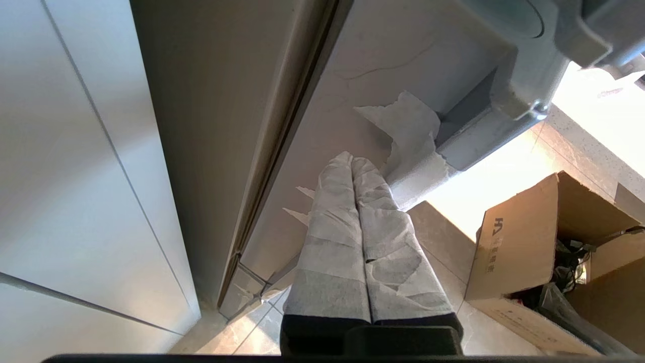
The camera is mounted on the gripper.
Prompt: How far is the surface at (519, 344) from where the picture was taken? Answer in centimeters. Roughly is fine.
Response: 118 centimeters

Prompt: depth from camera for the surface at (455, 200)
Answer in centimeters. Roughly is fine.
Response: 152 centimeters

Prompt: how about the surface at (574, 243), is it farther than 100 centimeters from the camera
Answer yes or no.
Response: yes

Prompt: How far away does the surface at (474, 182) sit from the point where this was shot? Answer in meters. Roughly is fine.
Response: 1.59 meters

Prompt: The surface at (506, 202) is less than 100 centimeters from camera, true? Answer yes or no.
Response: no

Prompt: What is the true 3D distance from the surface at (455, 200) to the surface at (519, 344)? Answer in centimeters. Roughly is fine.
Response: 62 centimeters

